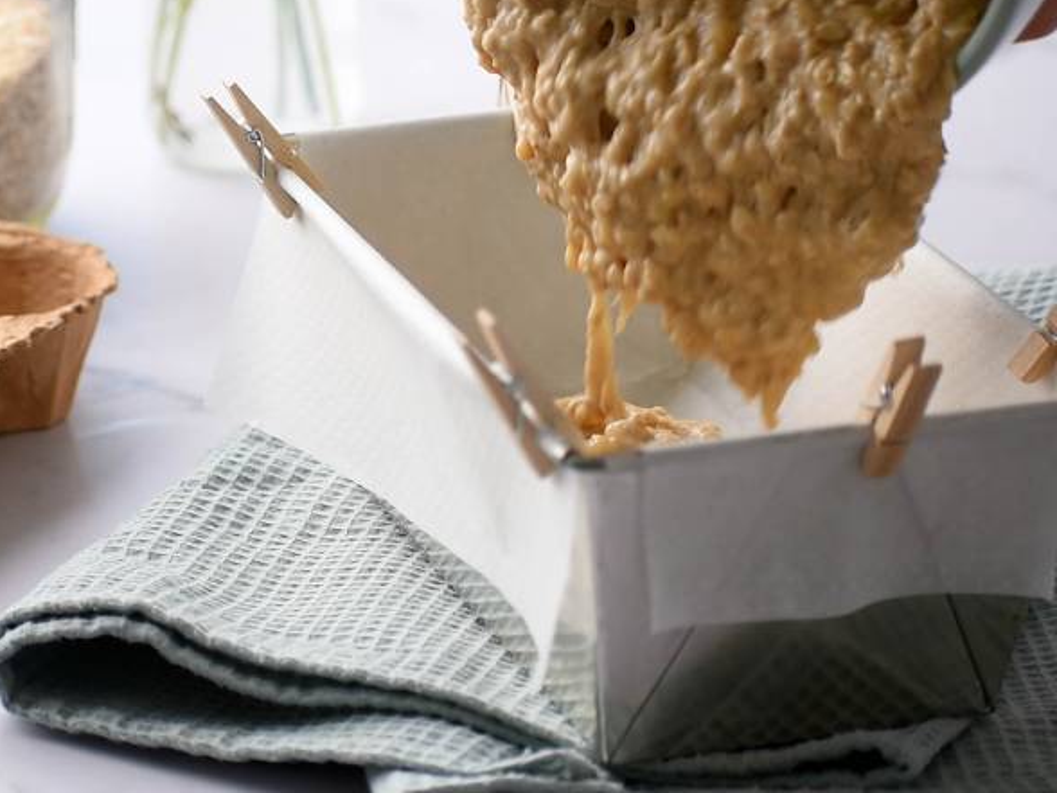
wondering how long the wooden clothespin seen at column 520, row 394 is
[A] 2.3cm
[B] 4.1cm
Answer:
[B]
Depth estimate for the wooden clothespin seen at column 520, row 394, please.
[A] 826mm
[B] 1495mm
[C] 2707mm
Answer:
[A]
